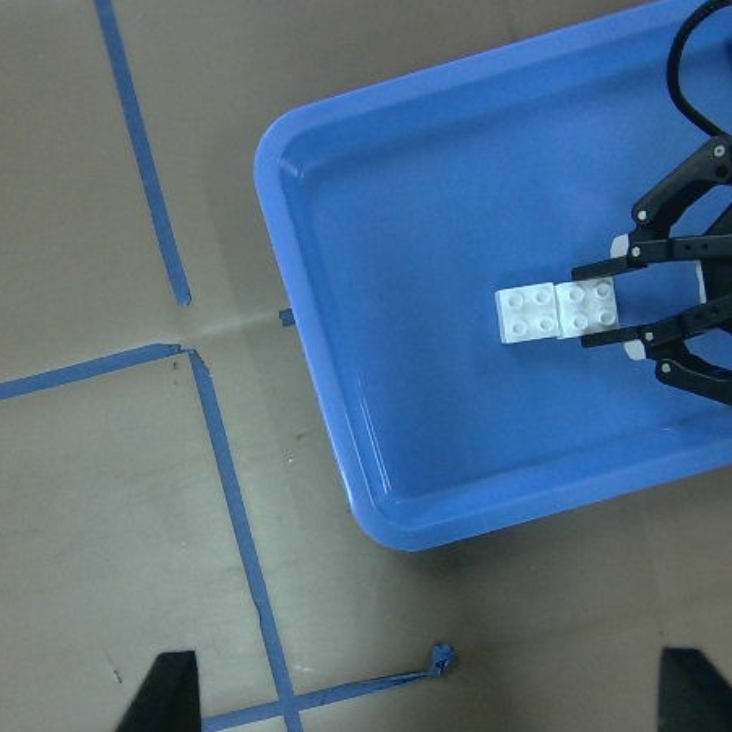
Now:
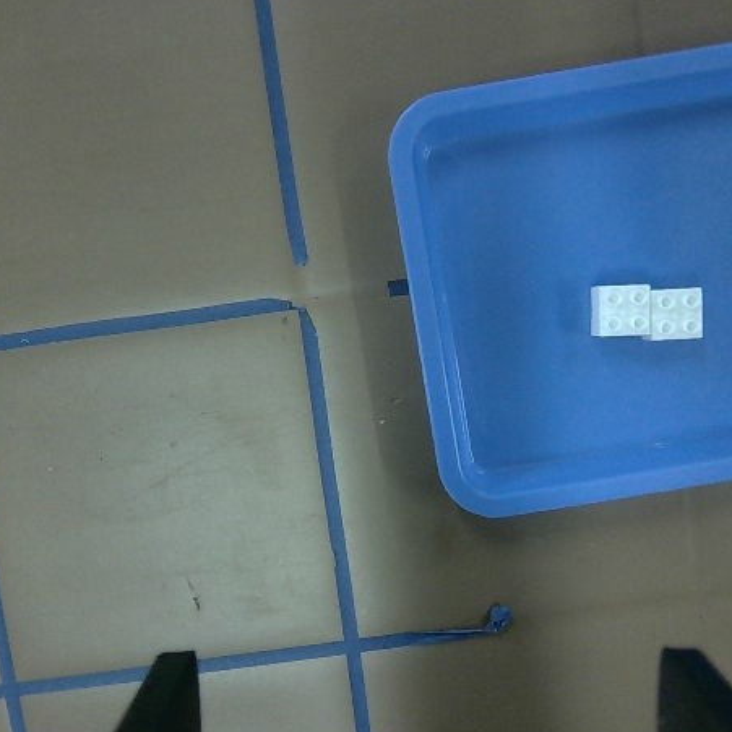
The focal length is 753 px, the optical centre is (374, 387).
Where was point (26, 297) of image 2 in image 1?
out of view
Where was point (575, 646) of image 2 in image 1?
[529, 680]
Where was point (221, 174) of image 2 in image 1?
[91, 220]
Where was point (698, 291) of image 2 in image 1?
[608, 280]
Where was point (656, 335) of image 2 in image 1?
[568, 332]
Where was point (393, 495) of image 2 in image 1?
[312, 538]
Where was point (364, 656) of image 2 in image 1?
[302, 715]
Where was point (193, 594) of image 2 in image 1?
[114, 668]
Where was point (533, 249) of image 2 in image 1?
[426, 258]
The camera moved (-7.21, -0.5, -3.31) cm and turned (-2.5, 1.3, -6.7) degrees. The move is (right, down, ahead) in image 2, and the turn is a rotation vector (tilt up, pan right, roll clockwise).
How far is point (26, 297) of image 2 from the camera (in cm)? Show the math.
In image 1: out of view, so can't triangulate
Estimated depth ≈ 49.8 cm
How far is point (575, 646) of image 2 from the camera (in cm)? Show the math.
In image 1: (529, 680)
Lens distortion: small
Corrected for the turn = (529, 680) rotated by (2.5, -1.3, 6.7) degrees = (476, 656)
Disparity in x = 476 − 575 = -99 px
Pixels from centre = 476 − 374 = 102 px
Depth = (focal length × move right − pixels from centre × move ahead) ÷ disparity = (753 × (-7.21) − 102 × (-3.31)) ÷ (-99) = (-5429.13 − (-337.62)) ÷ (-99) = -5091.51 ÷ (-99) = 51.4 cm
